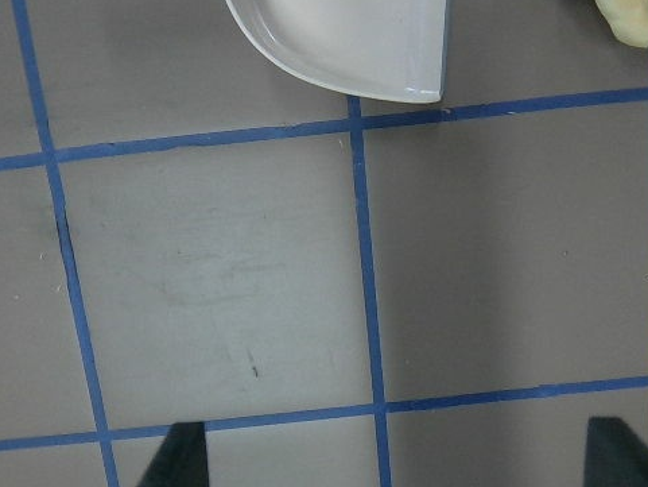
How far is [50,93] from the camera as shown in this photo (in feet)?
1.618

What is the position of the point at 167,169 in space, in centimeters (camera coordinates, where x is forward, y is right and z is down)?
(50.0, -12.2, -5.8)

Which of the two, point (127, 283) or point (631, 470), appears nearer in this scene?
point (631, 470)

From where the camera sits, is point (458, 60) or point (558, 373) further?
point (558, 373)

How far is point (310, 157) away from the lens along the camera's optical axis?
1.630 feet

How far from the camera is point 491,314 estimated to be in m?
0.514

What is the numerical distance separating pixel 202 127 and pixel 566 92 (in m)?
0.282

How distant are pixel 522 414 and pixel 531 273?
0.124 metres

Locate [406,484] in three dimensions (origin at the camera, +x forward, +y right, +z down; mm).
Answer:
(541, 72, 211)

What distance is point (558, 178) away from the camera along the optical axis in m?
0.495

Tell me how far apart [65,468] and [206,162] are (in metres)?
0.293

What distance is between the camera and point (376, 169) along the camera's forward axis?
1.630 feet

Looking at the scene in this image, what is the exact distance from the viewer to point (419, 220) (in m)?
0.503

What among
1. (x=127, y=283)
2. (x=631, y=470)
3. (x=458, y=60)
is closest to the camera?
(x=631, y=470)

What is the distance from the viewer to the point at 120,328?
522 mm

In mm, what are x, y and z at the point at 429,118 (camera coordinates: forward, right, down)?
(489, 81, -97)

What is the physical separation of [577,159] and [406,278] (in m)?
0.164

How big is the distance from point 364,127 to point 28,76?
25.7cm

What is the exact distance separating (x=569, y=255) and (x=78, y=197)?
394mm

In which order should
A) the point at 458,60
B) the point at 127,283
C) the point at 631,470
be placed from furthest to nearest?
the point at 127,283, the point at 458,60, the point at 631,470

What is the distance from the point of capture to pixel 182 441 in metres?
0.128

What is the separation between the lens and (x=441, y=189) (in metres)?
0.498
